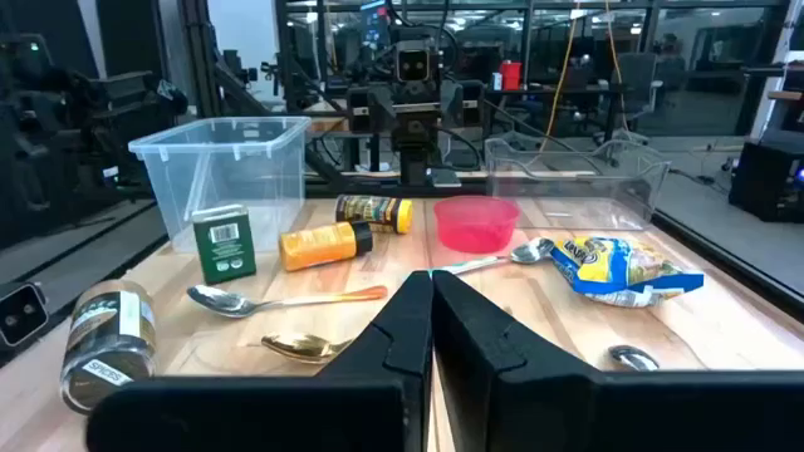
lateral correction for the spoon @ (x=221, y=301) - left
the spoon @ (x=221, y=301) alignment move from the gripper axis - 7.5 inches left; 6.2 inches down
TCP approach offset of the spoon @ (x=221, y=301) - 9.9 inches
